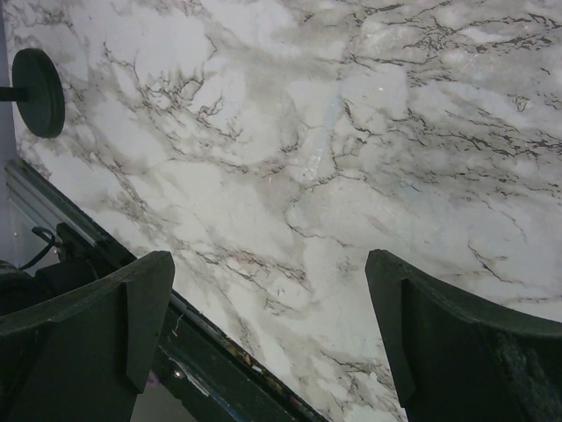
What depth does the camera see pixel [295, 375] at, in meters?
about 0.30 m
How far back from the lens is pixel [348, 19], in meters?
about 0.20 m
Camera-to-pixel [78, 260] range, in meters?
about 0.46 m
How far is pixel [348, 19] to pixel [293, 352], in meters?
about 0.25 m
